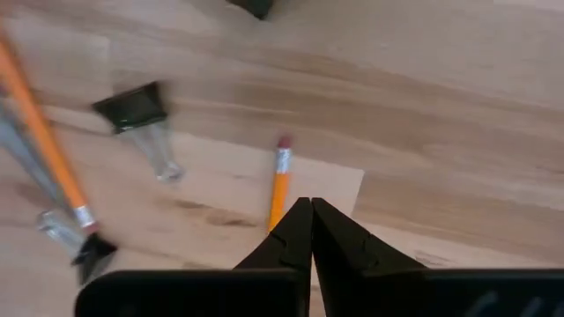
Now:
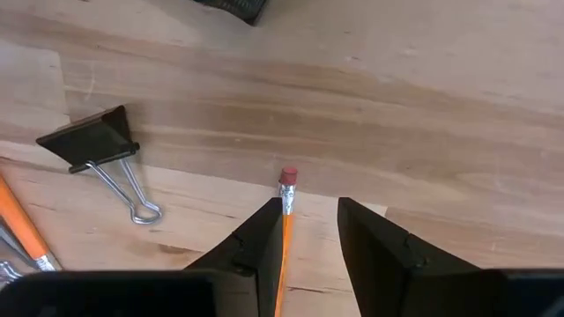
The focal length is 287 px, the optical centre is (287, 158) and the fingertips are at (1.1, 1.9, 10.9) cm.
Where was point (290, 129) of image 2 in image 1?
[289, 104]
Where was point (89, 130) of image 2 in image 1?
[131, 100]
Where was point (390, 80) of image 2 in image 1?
[367, 67]
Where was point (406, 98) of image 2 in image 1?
[381, 81]
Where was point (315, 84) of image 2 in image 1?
[309, 68]
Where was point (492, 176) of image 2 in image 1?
[450, 148]
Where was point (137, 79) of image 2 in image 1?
[170, 61]
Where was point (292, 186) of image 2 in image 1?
[287, 151]
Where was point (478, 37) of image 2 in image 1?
[435, 35]
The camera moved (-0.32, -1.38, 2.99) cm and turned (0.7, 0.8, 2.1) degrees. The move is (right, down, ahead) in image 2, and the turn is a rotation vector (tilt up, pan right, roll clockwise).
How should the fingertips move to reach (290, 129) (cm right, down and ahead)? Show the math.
In image 1: (289, 104)
Lens distortion: small
Without the rotation = (289, 104) rotated by (-0.7, -0.8, -2.1) degrees = (283, 108)
Parallax in y = 108 − 129 = -21 px
Pixels from centre = 108 − 158 = -50 px
Depth = (focal length × move down − pixels from centre × move ahead) ÷ parallax = (287 × (-1.38) − (-50) × 2.99) ÷ (-21) = (-396.06 − (-149.5)) ÷ (-21) = -246.56 ÷ (-21) = 11.7 cm
Right of the camera = (x − centre x) × depth ÷ focal length = (290 − 287) × 11.7 ÷ 287 = 0.1 cm
Down from the camera = (y − centre y) × depth ÷ focal length = (129 − 158) × 11.7 ÷ 287 = -1.2 cm
From the fingertips = (right, down, depth) − fingertips = (0.1, -1.2, 11.7) − (1.1, 1.9, 10.9) = (-1.0, -3.1, 0.8) cm
If I closed now, would that point be between the fingertips? no
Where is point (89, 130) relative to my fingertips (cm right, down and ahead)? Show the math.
In image 1: (131, 100)
Lens distortion: small
Without the rotation = (131, 100) rotated by (-0.7, -0.8, -2.1) degrees = (124, 109)
Parallax in x = 124 − 89 = 35 px
Pixels from centre = 124 − 287 = -163 px
Depth = (focal length × move right − pixels from centre × move ahead) ÷ parallax = (287 × (-0.32) − (-163) × 2.99) ÷ 35 = (-91.84 − (-487.37)) ÷ 35 = 395.53 ÷ 35 = 11.3 cm
Right of the camera = (x − centre x) × depth ÷ focal length = (89 − 287) × 11.3 ÷ 287 = -7.8 cm
Down from the camera = (y − centre y) × depth ÷ focal length = (130 − 158) × 11.3 ÷ 287 = -1.1 cm
From the fingertips = (right, down, depth) − fingertips = (-7.8, -1.1, 11.3) − (1.1, 1.9, 10.9) = (-8.9, -3.0, 0.4) cm
If I closed now, would that point be between the fingertips? no
